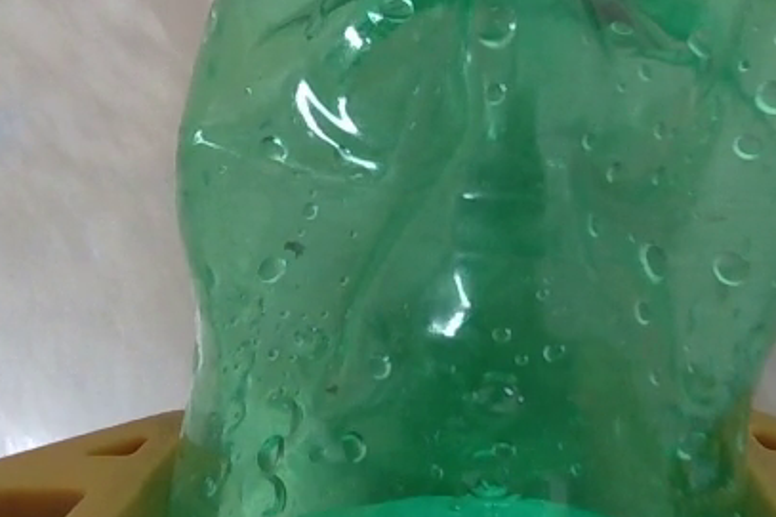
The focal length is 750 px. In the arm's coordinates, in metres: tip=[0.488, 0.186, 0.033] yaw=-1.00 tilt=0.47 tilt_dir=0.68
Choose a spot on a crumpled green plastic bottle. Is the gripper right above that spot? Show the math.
Crumpled green plastic bottle: pixel (492, 271)
Where the gripper would land: (445, 442)
Error right in the image ≈ 0.005 m
Error up in the image ≈ 0.025 m
Image right, in the arm's axes = (cos(yaw), sin(yaw)) = (cos(-1.00), sin(-1.00)) = (0.540, -0.841)
Image up, in the arm's axes = (-sin(yaw), cos(yaw)) = (0.841, 0.540)
Move = error right * image right + error up * image up = 0.005 * (0.540, -0.841) + 0.025 * (0.841, 0.540) = (0.024, 0.009) m
Target = tip + move = (0.488, 0.186) + (0.024, 0.009) = (0.512, 0.195) m
Distance to move = sqrt(0.024^2 + 0.009^2) = 0.026 m
Lined up (within 0.02 m)? 0.026 >= 0.02, so no
